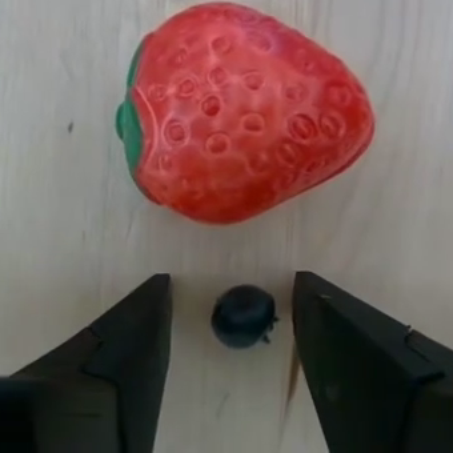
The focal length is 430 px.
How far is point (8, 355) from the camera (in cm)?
10.2
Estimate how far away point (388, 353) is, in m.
0.065
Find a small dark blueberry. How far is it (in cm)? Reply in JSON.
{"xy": [241, 316], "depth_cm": 10.0}
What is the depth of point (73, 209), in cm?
10.2
